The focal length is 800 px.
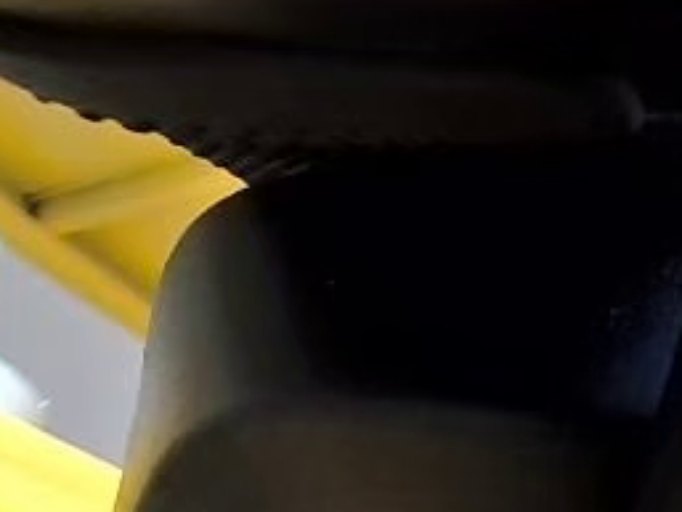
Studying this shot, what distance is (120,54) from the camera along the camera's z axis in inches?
2.77

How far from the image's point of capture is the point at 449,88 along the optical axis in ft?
0.202

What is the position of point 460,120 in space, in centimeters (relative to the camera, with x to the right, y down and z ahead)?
(0.9, -1.0, 6.3)

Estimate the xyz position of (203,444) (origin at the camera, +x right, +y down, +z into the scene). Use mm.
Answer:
(-13, 19, 83)

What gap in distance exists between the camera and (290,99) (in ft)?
0.218

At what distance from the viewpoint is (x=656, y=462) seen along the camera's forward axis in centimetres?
6.7

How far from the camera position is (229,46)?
6.6 centimetres

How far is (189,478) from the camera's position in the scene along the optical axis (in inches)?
3.33

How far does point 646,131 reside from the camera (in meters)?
0.065

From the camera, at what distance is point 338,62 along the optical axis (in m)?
0.063

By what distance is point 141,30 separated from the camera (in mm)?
68

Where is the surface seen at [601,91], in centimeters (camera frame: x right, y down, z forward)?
(1.9, -1.2, 5.7)
